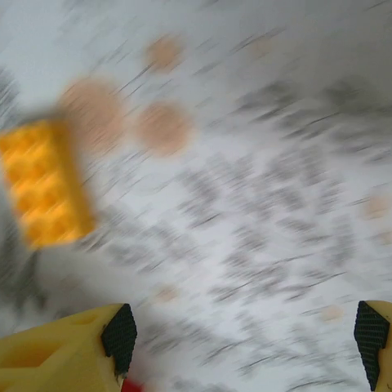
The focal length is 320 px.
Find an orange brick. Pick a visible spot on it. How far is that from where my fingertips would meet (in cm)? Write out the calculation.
Where the fingertips would meet: at (245, 317), depth ≈ 9.3 cm
Orange brick: at (43, 183), depth ≈ 16.5 cm
Ahead = object depth - fingertip depth = 16.5 - 9.3 = 7.2 cm
Right of the fingertips ≈ -10.5 cm
Down from the fingertips ≈ -4.2 cm
Distance = √(ahead² + right² + down²) = √(7.2² + (-10.5)² + (-4.2)²) = 13.4 cm
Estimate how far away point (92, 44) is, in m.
0.167
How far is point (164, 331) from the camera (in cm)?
20.0
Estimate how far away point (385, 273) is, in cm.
17.4
